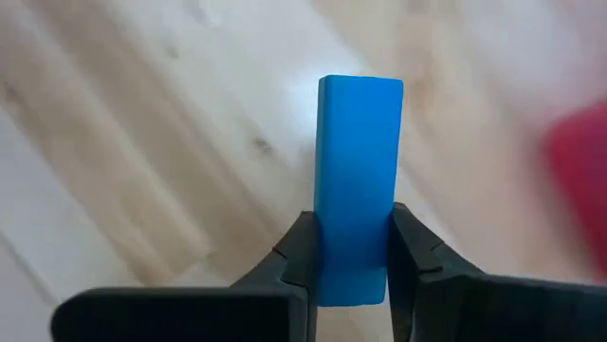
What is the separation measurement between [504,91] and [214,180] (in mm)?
174

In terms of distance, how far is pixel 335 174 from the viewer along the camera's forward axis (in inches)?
3.51

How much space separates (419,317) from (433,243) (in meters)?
0.026

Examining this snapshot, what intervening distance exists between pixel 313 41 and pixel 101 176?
5.65 inches

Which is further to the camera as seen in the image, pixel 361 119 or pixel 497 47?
pixel 497 47

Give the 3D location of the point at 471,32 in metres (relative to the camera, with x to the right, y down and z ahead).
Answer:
(0.093, -0.081, 0.176)

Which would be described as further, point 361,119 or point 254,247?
point 254,247

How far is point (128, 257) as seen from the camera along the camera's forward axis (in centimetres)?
17.2

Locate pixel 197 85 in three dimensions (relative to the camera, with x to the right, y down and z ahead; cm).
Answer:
(-6.5, -5.0, 17.4)

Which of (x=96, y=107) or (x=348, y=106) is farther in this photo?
(x=96, y=107)

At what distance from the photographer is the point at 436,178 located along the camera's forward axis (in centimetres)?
17.5

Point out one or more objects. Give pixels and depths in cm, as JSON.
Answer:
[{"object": "blue block", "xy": [358, 162], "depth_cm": 8.9}]

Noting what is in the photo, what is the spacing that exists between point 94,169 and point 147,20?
91 millimetres

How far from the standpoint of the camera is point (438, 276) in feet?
0.201

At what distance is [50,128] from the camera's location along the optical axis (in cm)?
17.3

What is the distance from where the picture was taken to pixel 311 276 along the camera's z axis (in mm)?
66

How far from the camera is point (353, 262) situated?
0.092 m

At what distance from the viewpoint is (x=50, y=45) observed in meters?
0.174
